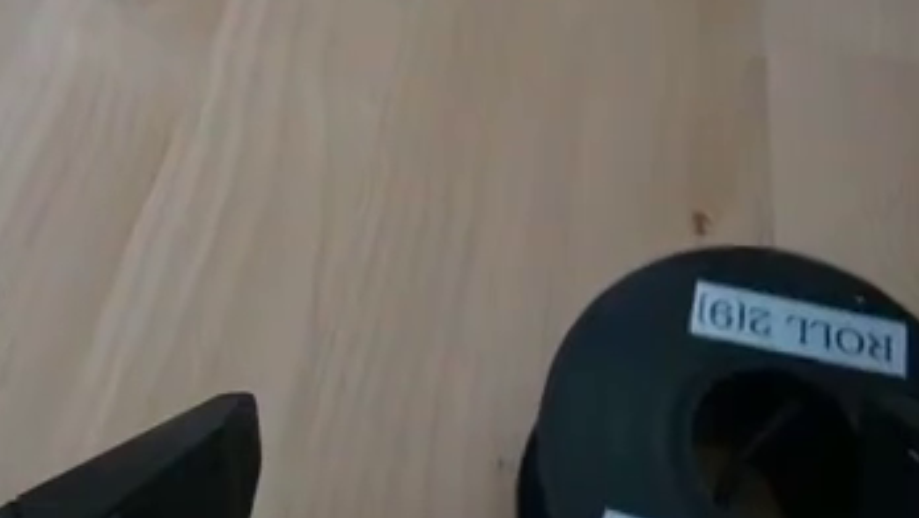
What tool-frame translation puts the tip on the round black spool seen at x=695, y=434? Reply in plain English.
I can touch the round black spool seen at x=695, y=434 with my fingertips by moving 19 mm to the right, 6 mm down and 10 mm forward.
